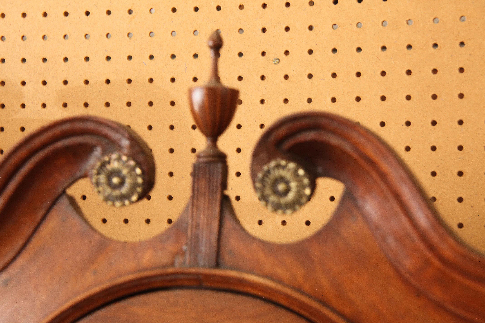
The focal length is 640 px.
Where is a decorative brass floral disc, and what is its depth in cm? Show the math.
Position in the image: (282, 186)
Edges: (256, 179), (311, 193)
Span in the image = sqrt((311 - 256)**2 + (193 - 179)**2) = 57 px
Physical span ~ 5.3 cm
Distance from the camera = focal length * physical span / span in the image = 640 * 5.3 / 57 = 59.5 cm
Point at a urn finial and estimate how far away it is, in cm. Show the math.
Position in the image: (213, 105)
Edges: (211, 161), (216, 31)
Span in the image = sqrt((216 - 211)**2 + (161 - 31)**2) = 130 px
Physical span ~ 12.5 cm
Distance from the camera = focal length * physical span / span in the image = 640 * 12.5 / 130 = 61.5 cm
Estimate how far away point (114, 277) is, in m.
0.638
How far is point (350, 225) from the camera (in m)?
0.604
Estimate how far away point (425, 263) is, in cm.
57.4
